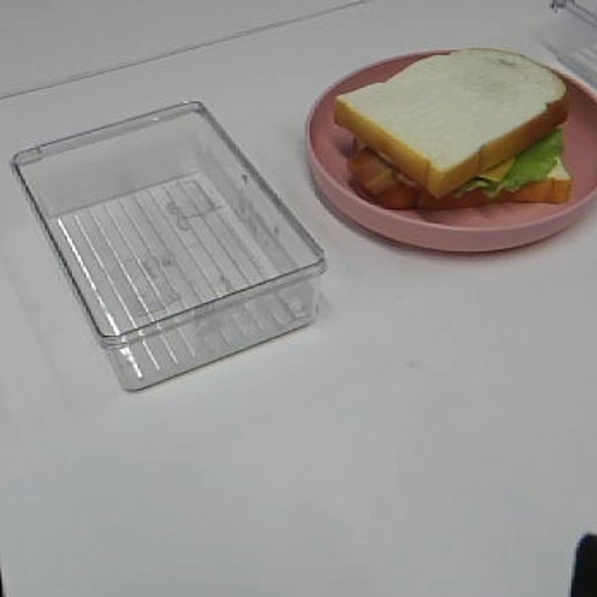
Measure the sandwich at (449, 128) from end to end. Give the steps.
Real size ≈ 13.4 cm
Edges: (354, 134), (562, 123)
Size in the image = sqrt((562 - 354)^2 + (134 - 123)^2) = 208 px
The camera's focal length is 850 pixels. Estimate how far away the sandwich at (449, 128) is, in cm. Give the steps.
Depth = focal length * real size / size in the image = 850 * 13.4 / 208 = 54.8 cm
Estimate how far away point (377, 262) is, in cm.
53.5
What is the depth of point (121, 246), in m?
0.556
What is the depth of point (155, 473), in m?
0.436
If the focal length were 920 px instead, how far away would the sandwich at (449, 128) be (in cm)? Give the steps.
Depth = focal length * real size / size in the image = 920 * 13.4 / 208 = 59.3 cm
